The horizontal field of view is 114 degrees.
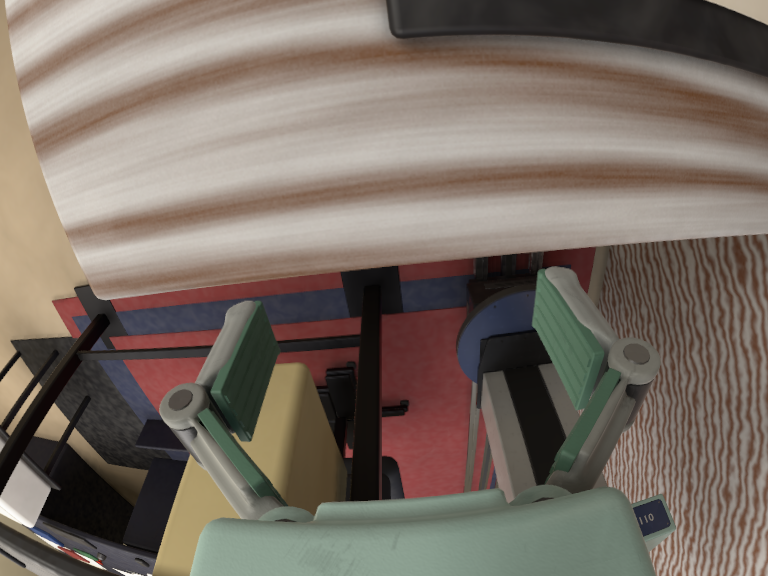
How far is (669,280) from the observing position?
90.9 centimetres

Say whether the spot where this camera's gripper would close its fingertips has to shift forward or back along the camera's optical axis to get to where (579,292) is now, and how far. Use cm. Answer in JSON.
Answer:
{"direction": "back", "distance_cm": 2.4}

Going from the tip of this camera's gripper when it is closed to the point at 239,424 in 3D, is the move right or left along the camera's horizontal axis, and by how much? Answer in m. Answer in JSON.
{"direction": "left", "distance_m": 0.049}

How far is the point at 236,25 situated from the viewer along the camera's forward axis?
14.6cm

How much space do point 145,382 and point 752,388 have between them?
2.303 metres

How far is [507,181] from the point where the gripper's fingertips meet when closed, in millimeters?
104

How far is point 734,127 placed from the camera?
16.2 cm

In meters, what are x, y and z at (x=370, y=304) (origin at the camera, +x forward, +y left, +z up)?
(1.240, 0.043, -0.053)

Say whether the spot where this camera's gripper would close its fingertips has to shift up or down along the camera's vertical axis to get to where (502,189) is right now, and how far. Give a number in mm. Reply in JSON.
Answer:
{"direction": "up", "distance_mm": 61}

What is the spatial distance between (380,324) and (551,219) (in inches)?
38.77

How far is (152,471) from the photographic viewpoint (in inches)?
77.95

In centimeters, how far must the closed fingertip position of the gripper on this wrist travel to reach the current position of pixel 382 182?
8.5

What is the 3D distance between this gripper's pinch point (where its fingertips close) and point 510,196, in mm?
104

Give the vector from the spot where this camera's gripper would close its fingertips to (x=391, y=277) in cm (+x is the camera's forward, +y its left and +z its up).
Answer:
(118.4, -1.9, 4.4)

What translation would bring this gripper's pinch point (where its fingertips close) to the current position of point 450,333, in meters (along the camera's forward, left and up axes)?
(1.314, -0.247, -0.165)

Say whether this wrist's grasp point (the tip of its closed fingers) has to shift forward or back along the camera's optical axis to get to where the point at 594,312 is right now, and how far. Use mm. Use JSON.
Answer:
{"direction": "back", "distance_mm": 33}

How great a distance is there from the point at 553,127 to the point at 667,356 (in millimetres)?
1115

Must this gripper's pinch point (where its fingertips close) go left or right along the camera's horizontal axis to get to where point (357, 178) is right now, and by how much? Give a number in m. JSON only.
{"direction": "left", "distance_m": 0.020}

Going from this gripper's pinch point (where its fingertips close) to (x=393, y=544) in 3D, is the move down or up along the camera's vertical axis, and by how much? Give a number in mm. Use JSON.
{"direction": "down", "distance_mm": 28}

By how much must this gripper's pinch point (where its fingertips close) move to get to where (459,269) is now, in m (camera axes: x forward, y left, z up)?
(1.174, -0.253, 0.072)
